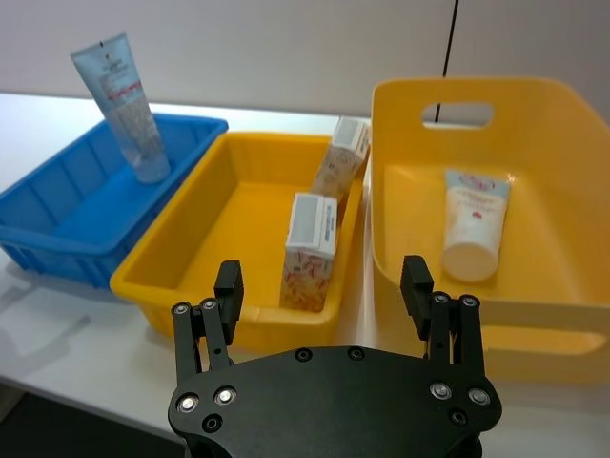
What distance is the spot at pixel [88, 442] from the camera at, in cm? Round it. That's 83 centimetres.
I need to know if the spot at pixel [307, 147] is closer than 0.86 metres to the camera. yes
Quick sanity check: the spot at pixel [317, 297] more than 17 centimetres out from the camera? yes
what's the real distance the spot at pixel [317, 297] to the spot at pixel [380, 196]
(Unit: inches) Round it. That's roughly 7 inches.
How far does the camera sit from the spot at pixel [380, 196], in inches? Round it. Looks like 16 inches.
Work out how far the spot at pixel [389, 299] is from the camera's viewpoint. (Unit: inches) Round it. Estimated at 9 inches.
